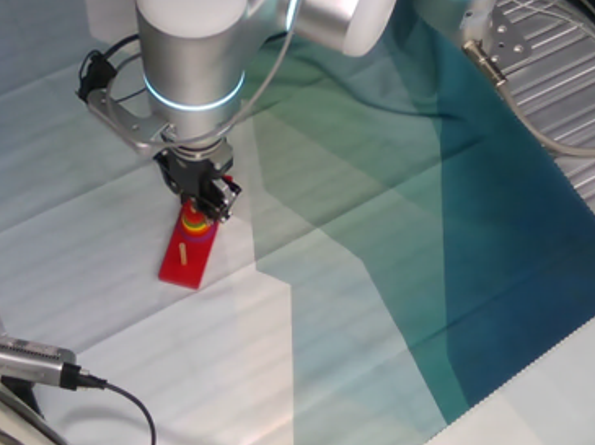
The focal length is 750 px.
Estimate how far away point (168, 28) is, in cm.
62.8
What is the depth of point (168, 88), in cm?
70.7
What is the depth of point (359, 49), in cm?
72.2
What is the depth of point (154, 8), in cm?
61.6
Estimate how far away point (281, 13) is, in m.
0.709
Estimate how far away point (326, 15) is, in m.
0.703
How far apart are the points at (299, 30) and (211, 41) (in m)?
0.122
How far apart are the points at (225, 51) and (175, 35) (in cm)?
5.4
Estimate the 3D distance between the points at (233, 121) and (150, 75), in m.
0.118
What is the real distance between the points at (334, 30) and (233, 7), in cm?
12.4
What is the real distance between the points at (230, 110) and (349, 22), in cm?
15.2
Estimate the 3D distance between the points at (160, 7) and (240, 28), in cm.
8.1
